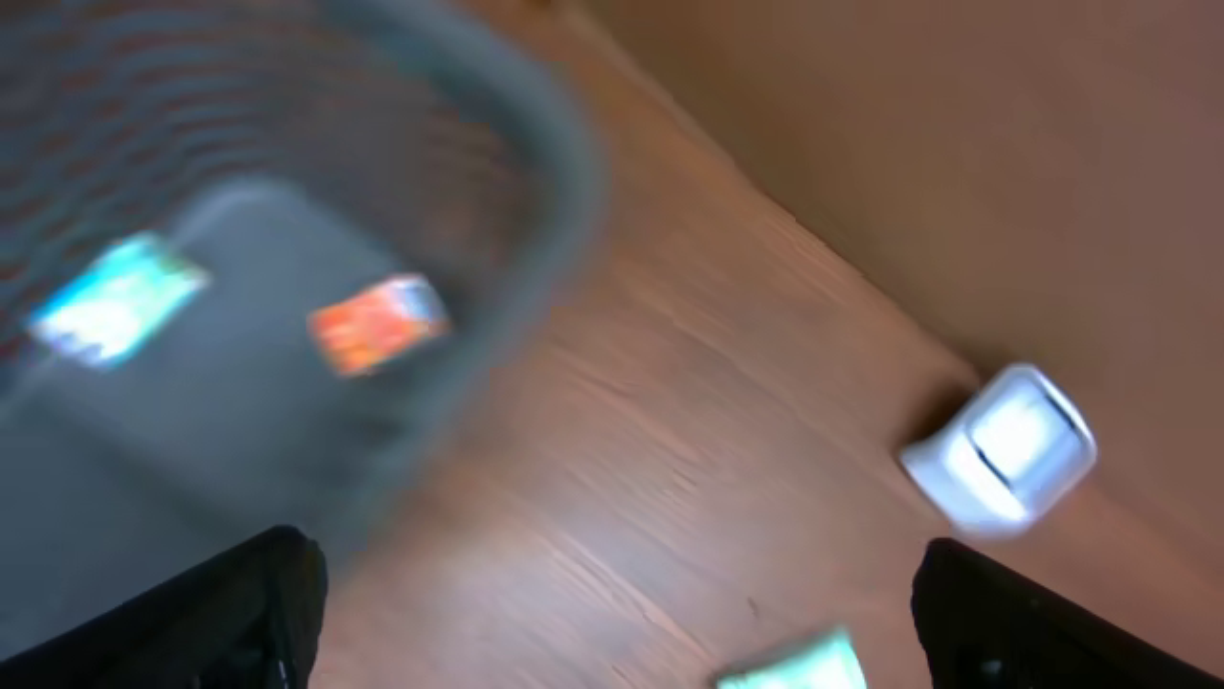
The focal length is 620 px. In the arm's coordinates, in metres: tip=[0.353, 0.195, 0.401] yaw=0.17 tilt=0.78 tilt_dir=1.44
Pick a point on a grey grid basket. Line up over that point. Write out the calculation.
Grey grid basket: pixel (341, 146)
Where the gripper would land: (462, 533)
Offset right in the picture ≈ -0.099 m
Offset up in the picture ≈ 0.232 m
Picture right, in the arm's axes = (cos(yaw), sin(yaw)) = (cos(0.17), sin(0.17)) = (0.986, 0.169)
Picture up, in the arm's axes = (-sin(yaw), cos(yaw)) = (-0.169, 0.986)
Move = offset right × picture right + offset up × picture up = -0.099 × (0.986, 0.169) + 0.232 × (-0.169, 0.986) = (-0.137, 0.212) m
Goal = tip + move = (0.353, 0.195) + (-0.137, 0.212) = (0.216, 0.407) m
Length of the move = √((-0.137)² + 0.212²) = 0.252 m
Lined up already (within 0.02 m)? 0.252 ≥ 0.02, so no
